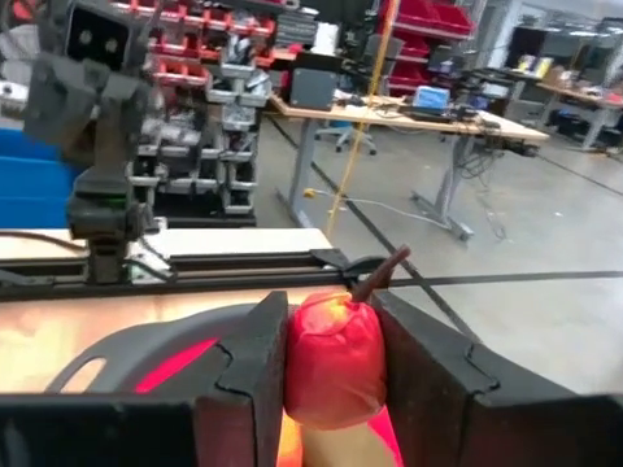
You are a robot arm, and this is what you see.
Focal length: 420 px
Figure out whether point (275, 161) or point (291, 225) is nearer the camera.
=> point (291, 225)
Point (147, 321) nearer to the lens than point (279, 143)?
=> Yes.
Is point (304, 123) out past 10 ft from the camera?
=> No.
